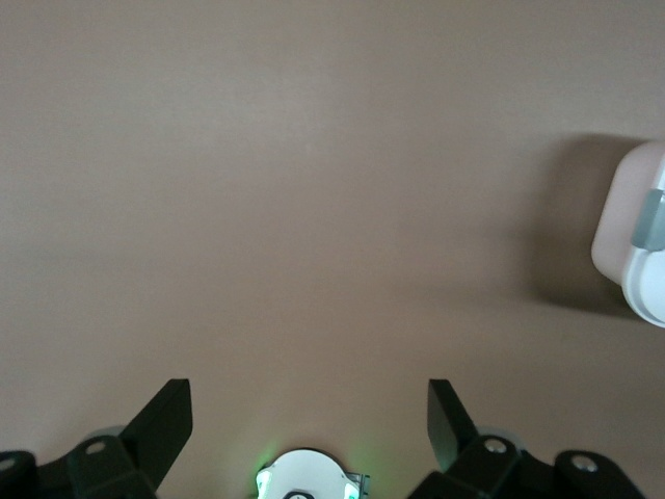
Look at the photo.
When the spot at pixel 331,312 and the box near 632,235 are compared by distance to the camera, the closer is the box near 632,235.
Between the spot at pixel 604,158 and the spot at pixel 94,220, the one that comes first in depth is the spot at pixel 604,158.
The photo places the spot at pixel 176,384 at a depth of 14 cm.
